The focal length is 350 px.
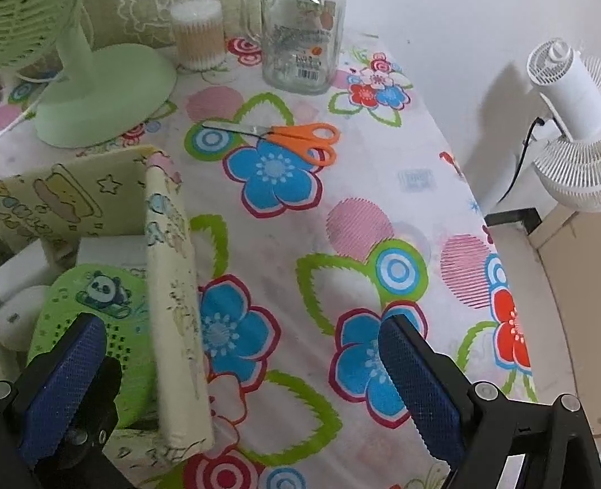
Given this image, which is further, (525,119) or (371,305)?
(525,119)

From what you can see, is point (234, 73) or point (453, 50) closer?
point (234, 73)

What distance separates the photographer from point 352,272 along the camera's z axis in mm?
248

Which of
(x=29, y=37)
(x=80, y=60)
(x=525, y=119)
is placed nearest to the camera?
(x=29, y=37)

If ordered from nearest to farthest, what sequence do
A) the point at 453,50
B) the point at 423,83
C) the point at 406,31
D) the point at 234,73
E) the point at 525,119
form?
the point at 234,73, the point at 406,31, the point at 453,50, the point at 423,83, the point at 525,119

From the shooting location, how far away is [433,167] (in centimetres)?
30.3

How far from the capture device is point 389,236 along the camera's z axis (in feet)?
0.867

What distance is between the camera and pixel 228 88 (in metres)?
0.332

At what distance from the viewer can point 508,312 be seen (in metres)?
0.243

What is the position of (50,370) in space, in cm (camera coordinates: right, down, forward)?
(-6.4, 3.5, 6.9)

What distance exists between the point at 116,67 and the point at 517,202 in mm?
1264

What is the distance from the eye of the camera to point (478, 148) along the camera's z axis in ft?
2.347

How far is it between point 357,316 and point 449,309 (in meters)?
0.074

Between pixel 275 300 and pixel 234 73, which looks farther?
pixel 234 73

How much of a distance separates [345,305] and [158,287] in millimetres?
140

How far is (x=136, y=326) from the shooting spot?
6.42 inches

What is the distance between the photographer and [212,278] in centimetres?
23.6

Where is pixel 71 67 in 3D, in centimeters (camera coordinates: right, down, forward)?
(-22.8, -18.2, 26.1)

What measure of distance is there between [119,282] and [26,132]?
0.954ft

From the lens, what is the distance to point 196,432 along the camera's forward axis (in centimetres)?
12.6

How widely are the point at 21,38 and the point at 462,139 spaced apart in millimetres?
775

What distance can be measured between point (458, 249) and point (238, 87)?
0.879 ft

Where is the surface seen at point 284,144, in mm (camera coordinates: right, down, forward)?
(-13, -88, 297)
